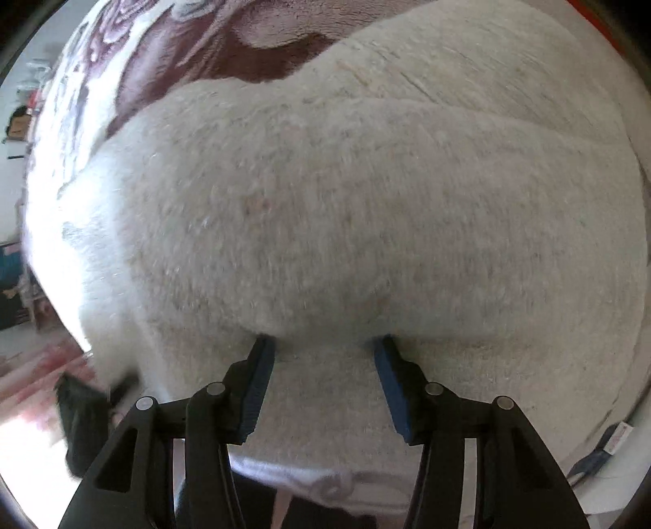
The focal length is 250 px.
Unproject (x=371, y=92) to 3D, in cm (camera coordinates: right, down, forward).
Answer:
(2.1, -8.0, 8.5)

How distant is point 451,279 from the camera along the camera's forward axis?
0.320 ft

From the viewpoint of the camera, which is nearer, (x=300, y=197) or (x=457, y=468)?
(x=457, y=468)

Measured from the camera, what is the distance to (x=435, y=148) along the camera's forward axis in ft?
0.285

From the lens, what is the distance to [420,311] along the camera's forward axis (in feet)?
0.336

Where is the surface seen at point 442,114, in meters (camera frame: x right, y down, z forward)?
(0.052, -0.071, 0.083)

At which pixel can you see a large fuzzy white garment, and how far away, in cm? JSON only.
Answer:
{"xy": [345, 212], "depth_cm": 9.7}

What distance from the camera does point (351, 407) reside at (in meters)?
0.117

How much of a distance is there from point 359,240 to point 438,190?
0.130 feet

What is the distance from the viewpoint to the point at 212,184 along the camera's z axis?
101 millimetres

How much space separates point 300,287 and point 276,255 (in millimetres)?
17

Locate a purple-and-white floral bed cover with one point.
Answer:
(204, 53)

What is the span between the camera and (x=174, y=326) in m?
0.120

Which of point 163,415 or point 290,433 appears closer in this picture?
point 163,415

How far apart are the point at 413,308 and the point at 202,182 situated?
11.1 cm

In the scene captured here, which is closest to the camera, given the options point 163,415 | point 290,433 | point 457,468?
point 457,468

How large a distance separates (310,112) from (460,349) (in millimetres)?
128

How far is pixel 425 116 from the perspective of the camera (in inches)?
3.32

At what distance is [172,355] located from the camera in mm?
124
